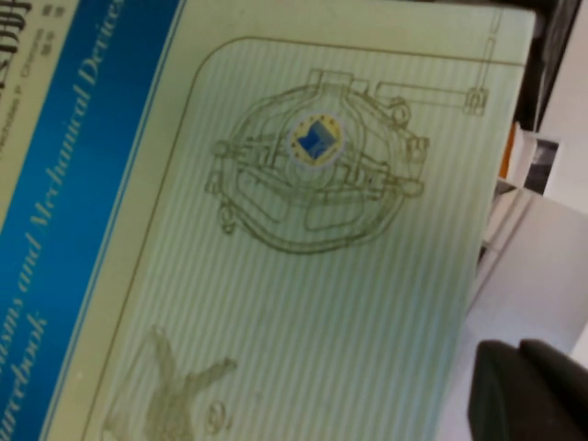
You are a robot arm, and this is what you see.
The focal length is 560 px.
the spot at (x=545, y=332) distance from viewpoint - 15.0 cm
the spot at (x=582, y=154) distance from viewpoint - 27.6 cm
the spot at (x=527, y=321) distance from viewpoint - 15.3 cm
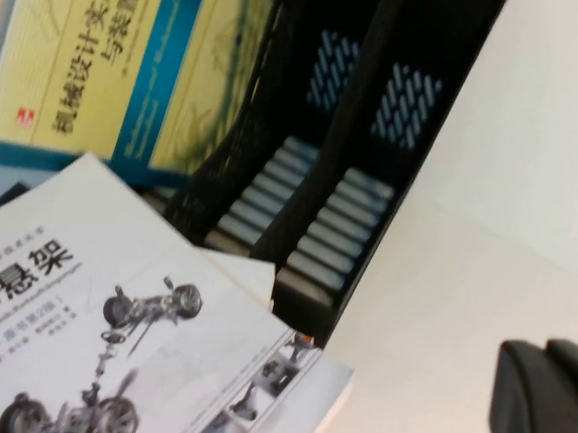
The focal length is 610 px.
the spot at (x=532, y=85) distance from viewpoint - 54.9 cm
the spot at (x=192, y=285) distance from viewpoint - 42.0 cm
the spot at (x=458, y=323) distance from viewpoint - 59.2 cm
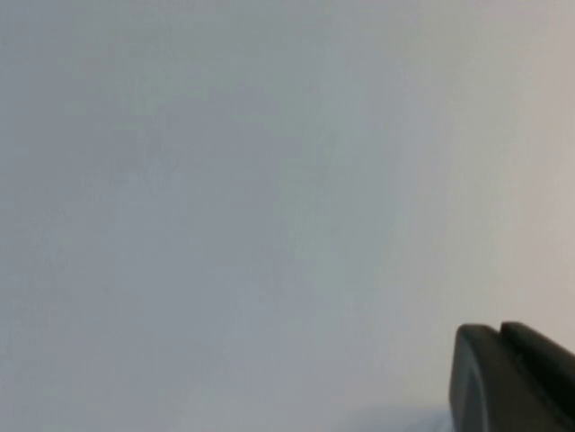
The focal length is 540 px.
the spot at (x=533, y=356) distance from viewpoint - 9.6 cm
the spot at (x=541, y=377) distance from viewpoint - 9.1 cm
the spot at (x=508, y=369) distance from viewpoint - 9.0 cm
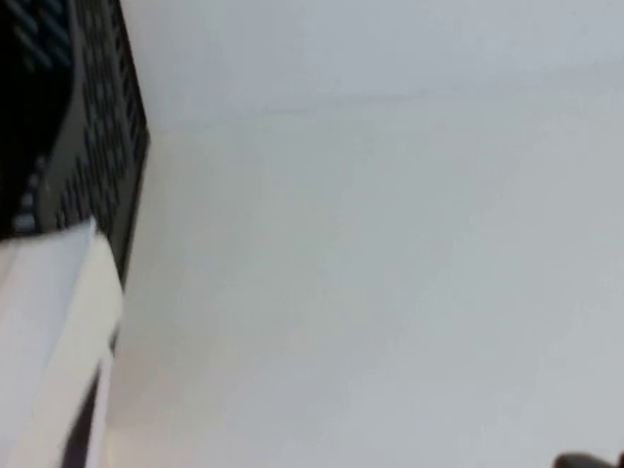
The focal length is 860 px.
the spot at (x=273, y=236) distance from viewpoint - 46.5 cm
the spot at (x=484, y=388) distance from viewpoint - 36.1 cm
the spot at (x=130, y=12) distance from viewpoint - 52.9 cm
